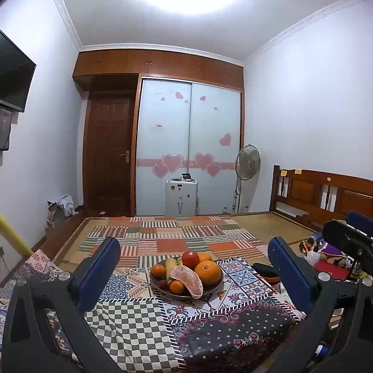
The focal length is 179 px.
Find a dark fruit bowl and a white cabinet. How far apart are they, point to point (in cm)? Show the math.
Dark fruit bowl: pixel (212, 289), depth ≈ 38.1 cm
White cabinet: pixel (181, 197), depth ≈ 204.2 cm
Gap across the image ≈ 23.4 cm
Depth gap = 204.2 - 38.1 = 166.1 cm
Straight-line distance = sqrt(gap across the image^2 + depth gap^2) = sqrt(23.4^2 + 166.1^2) = 167.7 cm
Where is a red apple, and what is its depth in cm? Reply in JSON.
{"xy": [190, 259], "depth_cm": 43.0}
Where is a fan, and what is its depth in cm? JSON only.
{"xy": [248, 165], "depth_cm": 205.2}
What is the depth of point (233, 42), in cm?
184.7
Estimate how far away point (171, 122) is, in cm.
227.7
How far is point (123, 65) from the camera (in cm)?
191.9
